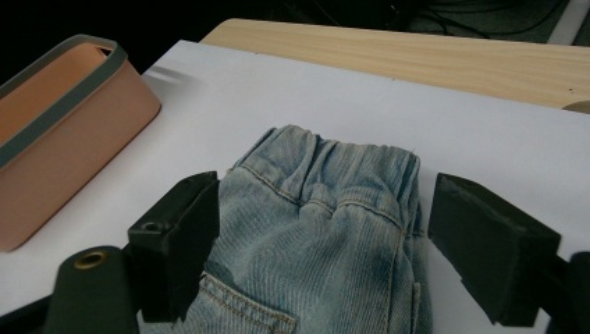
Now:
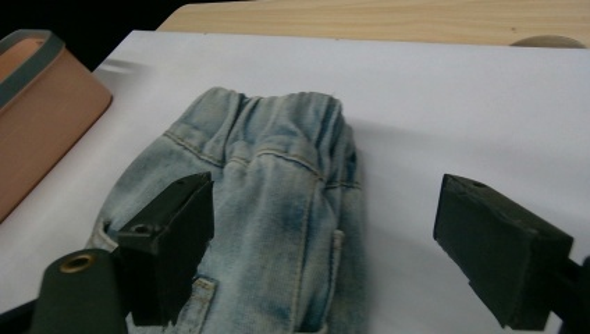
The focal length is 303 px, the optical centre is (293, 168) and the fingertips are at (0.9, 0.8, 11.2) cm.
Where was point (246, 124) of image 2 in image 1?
[324, 166]
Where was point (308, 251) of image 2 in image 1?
[393, 302]
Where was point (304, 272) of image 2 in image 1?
[390, 321]
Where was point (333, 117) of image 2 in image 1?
[413, 173]
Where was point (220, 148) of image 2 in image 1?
[298, 187]
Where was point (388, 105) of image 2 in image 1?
[449, 154]
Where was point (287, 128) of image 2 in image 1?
[373, 181]
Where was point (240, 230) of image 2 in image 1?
[322, 271]
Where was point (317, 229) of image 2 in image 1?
[401, 281]
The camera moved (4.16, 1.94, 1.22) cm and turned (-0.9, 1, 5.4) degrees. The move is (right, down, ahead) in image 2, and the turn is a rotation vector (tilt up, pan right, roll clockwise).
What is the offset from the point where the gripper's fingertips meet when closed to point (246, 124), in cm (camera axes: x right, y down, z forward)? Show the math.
Same point in image 1: (324, 166)
Lens distortion: small
Corrected for the turn = (324, 166) rotated by (0.9, -1, -5.4) degrees = (318, 159)
Shift in x = 318 − 246 = 72 px
Pixels from centre = 318 − 293 = 25 px
Depth = (focal length × move right − pixels from centre × move ahead) / shift = (303 × 4.16 − 25 × 1.22) / 72 = (1260.48 − 30.5) / 72 = 1229.98 / 72 = 17.1 cm
Right of the camera = (x − centre x) × depth / focal length = (246 − 293) × 17.1 / 303 = -2.7 cm
Down from the camera = (y − centre y) × depth / focal length = (124 − 168) × 17.1 / 303 = -2.5 cm
Offset = (right, down, depth) − fingertips = (-2.7, -2.5, 17.1) − (0.9, 0.8, 11.2) = (-3.6, -3.3, 5.9) cm
Is that point where the fingertips would close? no
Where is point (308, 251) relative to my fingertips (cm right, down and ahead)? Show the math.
Same point in image 1: (393, 302)
Lens distortion: small
Corrected for the turn = (393, 302) rotated by (0.9, -1, -5.4) degrees = (398, 286)
Shift in x = 398 − 308 = 90 px
Pixels from centre = 398 − 293 = 105 px
Depth = (focal length × move right − pixels from centre × move ahead) / shift = (303 × 4.16 − 105 × 1.22) / 90 = (1260.48 − 128.1) / 90 = 1132.38 / 90 = 12.6 cm
Right of the camera = (x − centre x) × depth / focal length = (308 − 293) × 12.6 / 303 = 0.6 cm
Down from the camera = (y − centre y) × depth / focal length = (251 − 168) × 12.6 / 303 = 3.5 cm
Offset = (right, down, depth) − fingertips = (0.6, 3.5, 12.6) − (0.9, 0.8, 11.2) = (-0.3, 2.7, 1.4) cm
Is that point where the fingertips would close? no
